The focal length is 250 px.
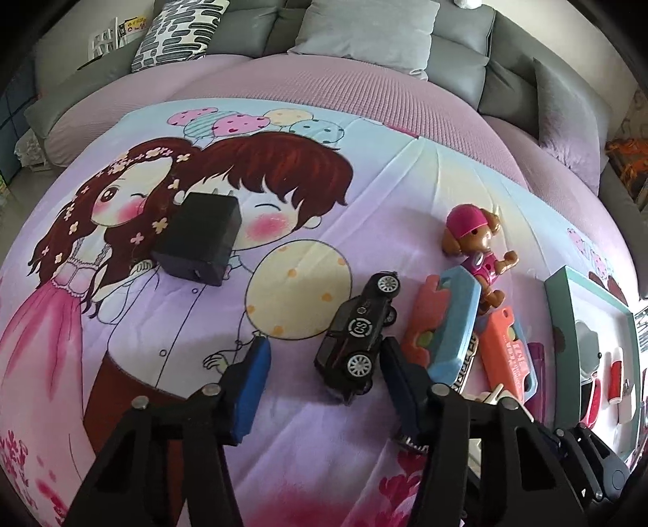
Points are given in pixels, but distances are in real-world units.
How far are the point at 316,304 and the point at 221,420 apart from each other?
87 millimetres

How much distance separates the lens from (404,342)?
5.12 inches

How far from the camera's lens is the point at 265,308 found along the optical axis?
0.14 m

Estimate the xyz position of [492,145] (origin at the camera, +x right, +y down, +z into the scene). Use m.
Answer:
(0.334, -0.264, 0.353)

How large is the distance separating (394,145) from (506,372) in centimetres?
24.3

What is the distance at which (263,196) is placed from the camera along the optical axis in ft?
0.57

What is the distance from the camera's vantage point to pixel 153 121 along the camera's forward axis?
22.6 centimetres

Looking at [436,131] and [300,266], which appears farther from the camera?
[436,131]

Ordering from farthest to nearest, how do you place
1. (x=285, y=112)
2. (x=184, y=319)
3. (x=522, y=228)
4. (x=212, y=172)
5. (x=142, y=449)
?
(x=285, y=112)
(x=522, y=228)
(x=212, y=172)
(x=184, y=319)
(x=142, y=449)

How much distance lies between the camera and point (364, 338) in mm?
108

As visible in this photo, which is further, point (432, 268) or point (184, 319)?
point (432, 268)

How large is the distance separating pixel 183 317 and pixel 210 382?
41 mm

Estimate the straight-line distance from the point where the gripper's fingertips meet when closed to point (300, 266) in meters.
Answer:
0.05

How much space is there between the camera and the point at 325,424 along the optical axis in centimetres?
10.9

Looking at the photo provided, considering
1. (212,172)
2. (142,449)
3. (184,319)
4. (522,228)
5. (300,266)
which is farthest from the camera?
(522,228)

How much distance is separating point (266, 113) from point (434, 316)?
0.924 feet

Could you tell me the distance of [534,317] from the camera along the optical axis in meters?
0.16

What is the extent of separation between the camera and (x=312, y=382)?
120 mm

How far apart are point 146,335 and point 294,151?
18.9cm

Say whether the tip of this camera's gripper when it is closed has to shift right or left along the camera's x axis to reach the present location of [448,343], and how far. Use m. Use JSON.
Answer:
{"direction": "right", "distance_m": 0.060}

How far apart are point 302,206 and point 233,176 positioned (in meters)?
0.07

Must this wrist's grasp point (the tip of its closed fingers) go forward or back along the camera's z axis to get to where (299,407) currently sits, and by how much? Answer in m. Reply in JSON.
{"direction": "back", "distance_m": 0.018}

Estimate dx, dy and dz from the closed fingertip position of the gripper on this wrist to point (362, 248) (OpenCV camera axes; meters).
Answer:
(0.026, -0.055, 0.032)

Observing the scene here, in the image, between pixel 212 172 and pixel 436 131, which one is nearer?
pixel 212 172

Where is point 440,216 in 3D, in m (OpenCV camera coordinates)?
(0.099, -0.053, 0.189)

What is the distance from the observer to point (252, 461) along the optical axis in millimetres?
95

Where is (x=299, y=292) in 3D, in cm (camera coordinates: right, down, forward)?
(-1.4, 0.7, 14.4)
